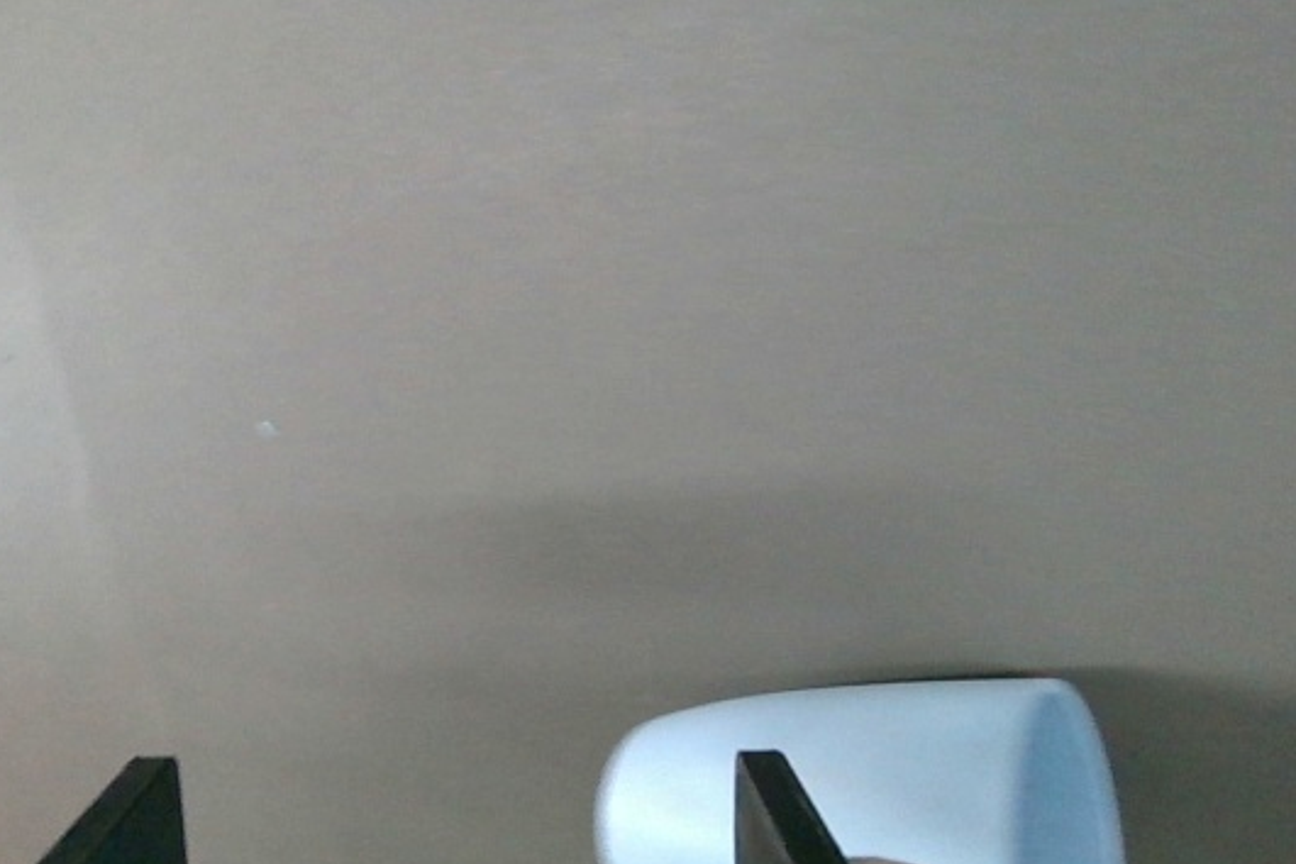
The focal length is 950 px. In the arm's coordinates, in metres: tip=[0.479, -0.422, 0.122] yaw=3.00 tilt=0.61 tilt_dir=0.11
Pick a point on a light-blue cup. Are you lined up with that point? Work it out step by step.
Light-blue cup: pixel (972, 782)
Spot straight below the gripper: (743, 584)
Gap right in the image ≈ 0.070 m
Gap up in the image ≈ -0.010 m
Image right, in the arm's axes = (cos(yaw), sin(yaw)) = (cos(3.00), sin(3.00)) = (-0.990, 0.141)
Image up, in the arm's axes = (-sin(yaw), cos(yaw)) = (-0.141, -0.990)
Move = gap right * image right + gap up * image up = 0.070 * (-0.990, 0.141) + (-0.010) * (-0.141, -0.990) = (-0.068, 0.020) m
Target = tip + move = (0.479, -0.422) + (-0.068, 0.020) = (0.411, -0.402) m
Distance to move = sqrt((-0.068)^2 + 0.020^2) = 0.071 m
Lined up (within 0.02 m)? 0.071 >= 0.02, so no
